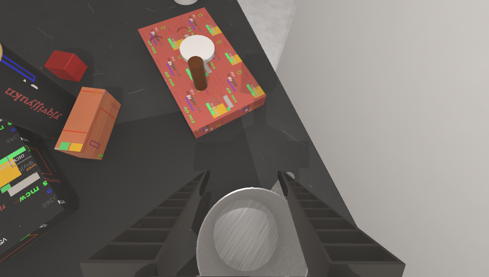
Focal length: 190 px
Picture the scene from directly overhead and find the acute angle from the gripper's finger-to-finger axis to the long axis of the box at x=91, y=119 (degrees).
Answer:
85
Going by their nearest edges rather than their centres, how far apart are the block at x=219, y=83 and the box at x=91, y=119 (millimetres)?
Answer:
74
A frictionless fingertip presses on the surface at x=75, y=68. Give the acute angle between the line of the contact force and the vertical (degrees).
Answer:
90
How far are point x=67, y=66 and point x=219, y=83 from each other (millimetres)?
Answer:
220
